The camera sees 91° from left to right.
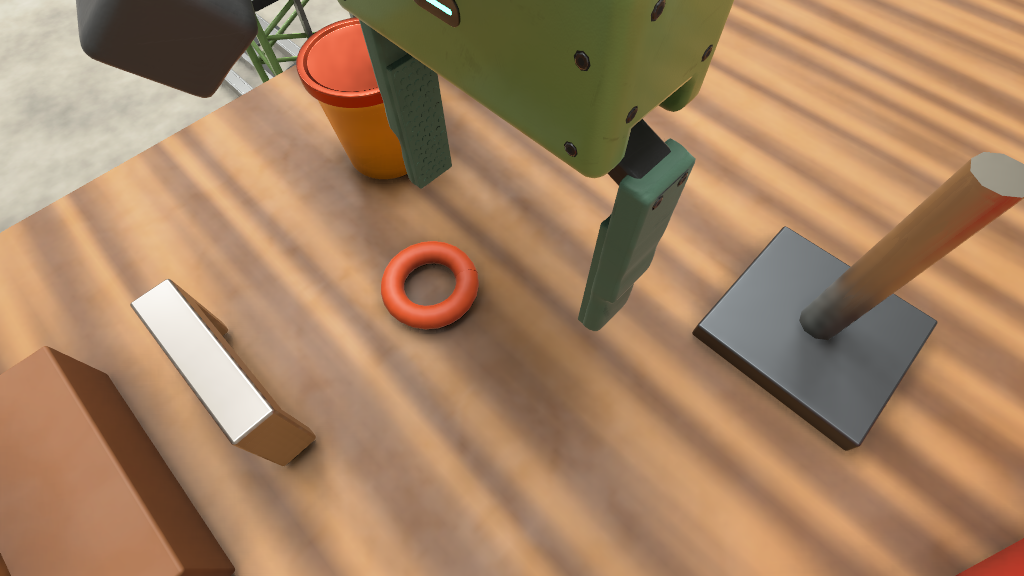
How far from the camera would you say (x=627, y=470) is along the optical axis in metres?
0.295

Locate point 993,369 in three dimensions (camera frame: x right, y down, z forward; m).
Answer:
(0.308, 0.052, 0.322)

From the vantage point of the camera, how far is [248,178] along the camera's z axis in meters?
0.406

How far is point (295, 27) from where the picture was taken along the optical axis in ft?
6.133

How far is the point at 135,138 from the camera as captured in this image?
5.260 ft

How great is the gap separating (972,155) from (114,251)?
2.214ft

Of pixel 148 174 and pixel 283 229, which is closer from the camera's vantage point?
pixel 283 229

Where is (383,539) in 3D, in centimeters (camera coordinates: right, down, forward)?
(-7.1, 13.9, 27.9)

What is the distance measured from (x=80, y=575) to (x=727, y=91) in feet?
1.774

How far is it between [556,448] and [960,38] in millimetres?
553

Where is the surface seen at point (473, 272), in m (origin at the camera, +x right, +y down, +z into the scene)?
(-0.026, -0.011, 0.346)

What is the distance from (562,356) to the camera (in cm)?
33.0

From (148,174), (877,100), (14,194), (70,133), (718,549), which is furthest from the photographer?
(70,133)

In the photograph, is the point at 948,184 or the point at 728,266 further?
the point at 728,266

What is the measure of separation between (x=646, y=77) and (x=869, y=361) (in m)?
0.293

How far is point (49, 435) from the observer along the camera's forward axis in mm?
259

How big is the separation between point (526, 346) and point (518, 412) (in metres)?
0.044

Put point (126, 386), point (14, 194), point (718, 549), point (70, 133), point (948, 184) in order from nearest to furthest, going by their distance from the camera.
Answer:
point (948, 184) → point (718, 549) → point (126, 386) → point (14, 194) → point (70, 133)

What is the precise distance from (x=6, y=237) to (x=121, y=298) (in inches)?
4.71

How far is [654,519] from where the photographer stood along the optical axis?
0.282 meters

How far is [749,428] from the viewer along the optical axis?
0.306 m

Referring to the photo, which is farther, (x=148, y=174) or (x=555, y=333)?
(x=148, y=174)

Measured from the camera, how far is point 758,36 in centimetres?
48.6
